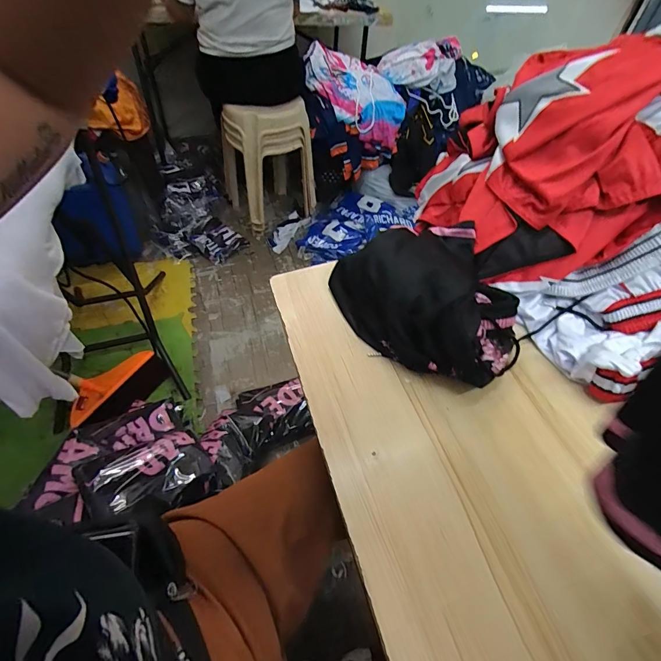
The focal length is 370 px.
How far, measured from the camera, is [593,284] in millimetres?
524

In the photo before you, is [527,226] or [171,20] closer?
[527,226]

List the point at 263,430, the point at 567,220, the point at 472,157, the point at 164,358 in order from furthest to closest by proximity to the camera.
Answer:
the point at 164,358
the point at 263,430
the point at 472,157
the point at 567,220

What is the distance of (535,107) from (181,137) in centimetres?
227.7

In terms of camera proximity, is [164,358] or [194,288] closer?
[164,358]

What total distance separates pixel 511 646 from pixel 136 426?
3.049ft

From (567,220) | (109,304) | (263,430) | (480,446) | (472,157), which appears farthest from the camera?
(109,304)

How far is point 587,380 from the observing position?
481 mm

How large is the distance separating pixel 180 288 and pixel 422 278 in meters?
1.25

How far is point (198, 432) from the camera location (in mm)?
1138

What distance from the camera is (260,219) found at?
1.63 metres

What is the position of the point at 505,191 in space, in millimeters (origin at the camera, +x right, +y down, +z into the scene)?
(261, -206, 551)

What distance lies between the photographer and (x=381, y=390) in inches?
19.98

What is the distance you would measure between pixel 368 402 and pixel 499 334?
0.20 metres

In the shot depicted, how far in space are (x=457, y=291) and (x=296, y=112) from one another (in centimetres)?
125.1

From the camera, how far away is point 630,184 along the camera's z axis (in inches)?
18.60

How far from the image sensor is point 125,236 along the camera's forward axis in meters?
1.44

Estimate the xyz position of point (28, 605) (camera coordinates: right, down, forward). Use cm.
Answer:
(-12.8, 11.6, 15.7)

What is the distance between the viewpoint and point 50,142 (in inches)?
7.73

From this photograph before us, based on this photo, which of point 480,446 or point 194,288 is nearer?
point 480,446

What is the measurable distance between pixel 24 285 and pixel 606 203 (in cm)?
88.7

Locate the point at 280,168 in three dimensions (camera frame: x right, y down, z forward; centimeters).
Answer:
(-24.4, -79.4, 181.7)

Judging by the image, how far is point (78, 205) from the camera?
109.9 cm
